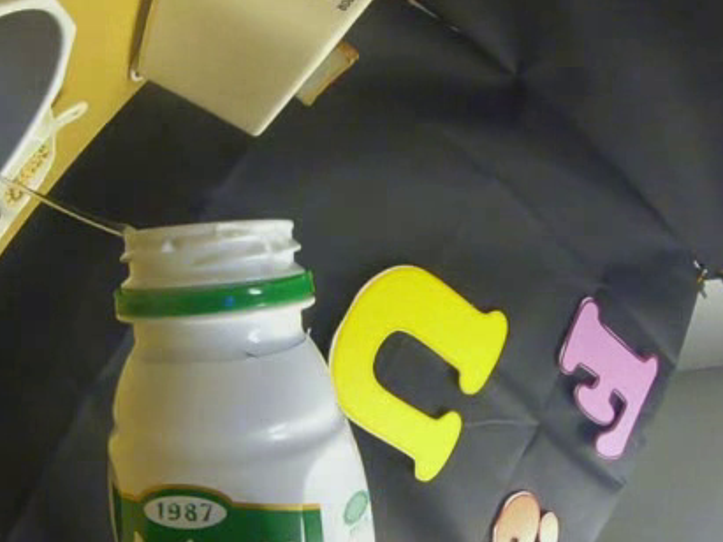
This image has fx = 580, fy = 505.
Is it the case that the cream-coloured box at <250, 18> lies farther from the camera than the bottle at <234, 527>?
Yep.
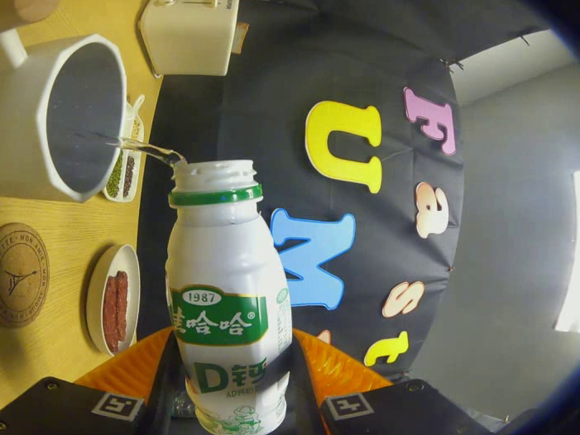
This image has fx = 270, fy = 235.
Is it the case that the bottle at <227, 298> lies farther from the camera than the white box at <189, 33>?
Nope.
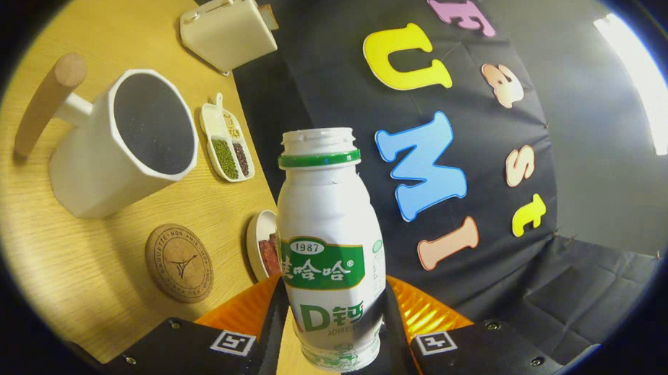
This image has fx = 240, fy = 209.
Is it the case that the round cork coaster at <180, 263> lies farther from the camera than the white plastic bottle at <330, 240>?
Yep.
